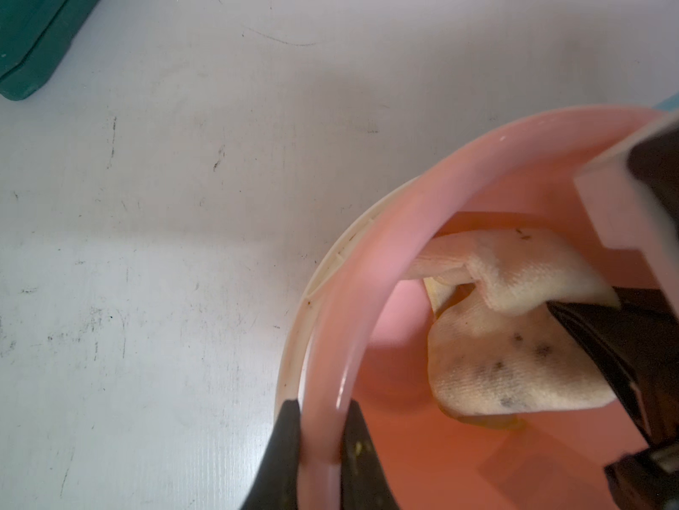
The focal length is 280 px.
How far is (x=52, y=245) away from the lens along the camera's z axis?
0.227 metres

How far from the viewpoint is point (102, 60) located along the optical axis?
0.251 meters

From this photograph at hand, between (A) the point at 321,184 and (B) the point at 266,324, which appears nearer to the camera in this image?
(B) the point at 266,324

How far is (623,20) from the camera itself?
388mm

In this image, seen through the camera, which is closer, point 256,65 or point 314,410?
point 314,410

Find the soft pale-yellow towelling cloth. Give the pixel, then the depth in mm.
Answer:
(510, 361), 156 mm

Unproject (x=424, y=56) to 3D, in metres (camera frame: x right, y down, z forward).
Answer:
(0.093, -0.206, 0.322)

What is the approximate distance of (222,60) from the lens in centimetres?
27.5

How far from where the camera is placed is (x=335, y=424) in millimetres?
74

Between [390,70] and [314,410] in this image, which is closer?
[314,410]

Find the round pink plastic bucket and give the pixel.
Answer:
(443, 177)

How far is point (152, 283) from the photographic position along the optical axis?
240 mm

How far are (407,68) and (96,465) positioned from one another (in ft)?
1.486

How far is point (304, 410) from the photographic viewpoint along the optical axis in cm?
7.5

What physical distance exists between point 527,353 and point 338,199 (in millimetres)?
190

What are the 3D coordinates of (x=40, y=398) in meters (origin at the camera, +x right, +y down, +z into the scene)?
(-0.242, 0.109, 0.213)

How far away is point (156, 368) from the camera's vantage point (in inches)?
9.19

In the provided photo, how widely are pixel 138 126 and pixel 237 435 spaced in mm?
277

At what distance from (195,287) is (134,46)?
0.225 meters
